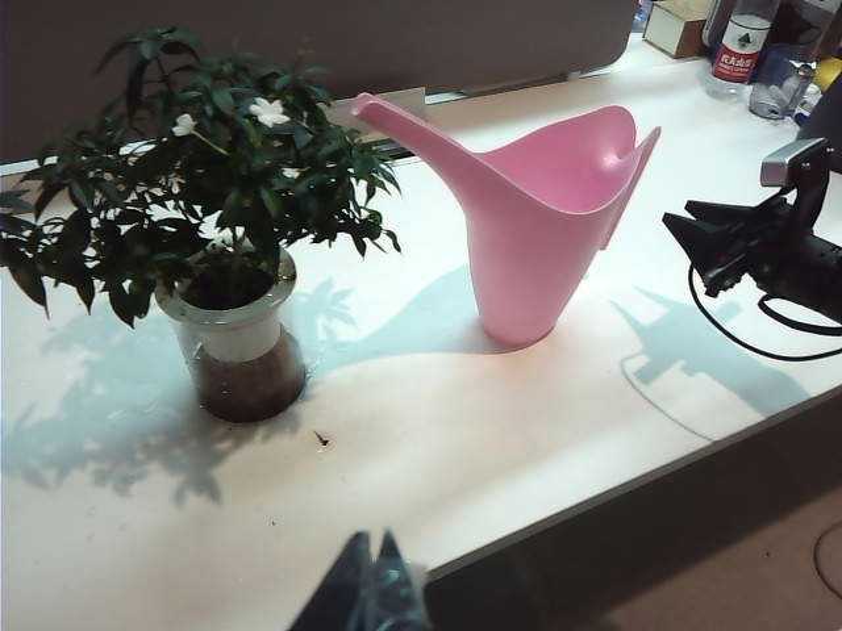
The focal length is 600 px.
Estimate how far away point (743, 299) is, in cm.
70.8
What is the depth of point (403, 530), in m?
0.489
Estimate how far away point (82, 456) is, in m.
0.521
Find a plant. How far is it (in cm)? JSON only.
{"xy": [215, 145], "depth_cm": 35.1}
